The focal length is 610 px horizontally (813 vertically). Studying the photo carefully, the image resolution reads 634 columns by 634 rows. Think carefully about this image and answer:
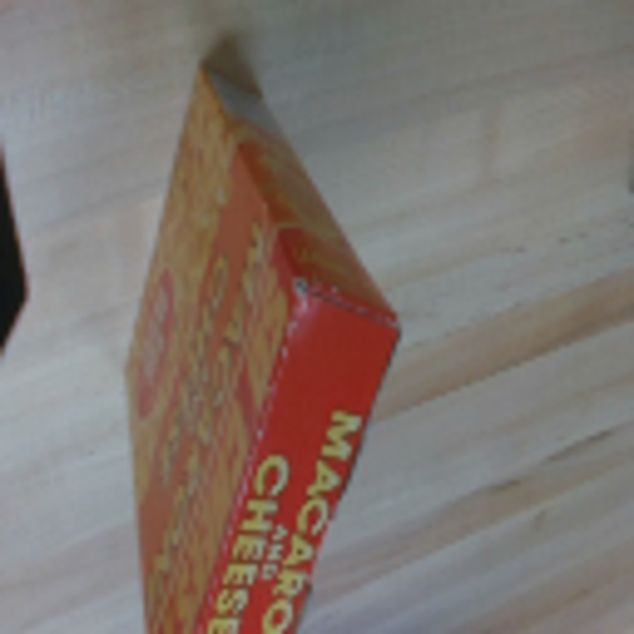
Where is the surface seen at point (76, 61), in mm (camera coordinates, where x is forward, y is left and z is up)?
(264, 103, 81)

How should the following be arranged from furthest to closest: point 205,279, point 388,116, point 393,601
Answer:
1. point 393,601
2. point 388,116
3. point 205,279

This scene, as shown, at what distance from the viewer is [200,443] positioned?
0.201 m

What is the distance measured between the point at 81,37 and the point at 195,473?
15.3cm

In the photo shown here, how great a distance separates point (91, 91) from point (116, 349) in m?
0.096

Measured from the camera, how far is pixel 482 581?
0.505m

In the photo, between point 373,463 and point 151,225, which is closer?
point 151,225

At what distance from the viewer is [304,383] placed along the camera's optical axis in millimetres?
167

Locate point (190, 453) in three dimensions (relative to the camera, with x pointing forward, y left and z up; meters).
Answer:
(0.207, 0.043, -0.035)

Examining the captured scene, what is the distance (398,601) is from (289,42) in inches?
12.82

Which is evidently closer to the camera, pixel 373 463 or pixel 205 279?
pixel 205 279

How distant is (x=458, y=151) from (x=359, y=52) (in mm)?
79

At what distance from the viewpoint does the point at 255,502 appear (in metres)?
0.175

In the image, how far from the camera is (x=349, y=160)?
333mm

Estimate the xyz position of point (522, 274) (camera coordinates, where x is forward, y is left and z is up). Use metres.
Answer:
(0.406, -0.135, 0.020)

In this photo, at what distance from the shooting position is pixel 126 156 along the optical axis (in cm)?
28.3

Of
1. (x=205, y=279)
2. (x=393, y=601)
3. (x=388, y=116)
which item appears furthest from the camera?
(x=393, y=601)

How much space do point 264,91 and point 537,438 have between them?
0.975 ft

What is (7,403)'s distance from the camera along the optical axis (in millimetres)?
301

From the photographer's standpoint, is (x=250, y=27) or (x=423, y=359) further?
(x=423, y=359)

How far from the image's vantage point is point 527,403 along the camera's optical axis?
17.75 inches

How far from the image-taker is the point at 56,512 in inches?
13.02

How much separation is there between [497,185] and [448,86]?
0.062 meters
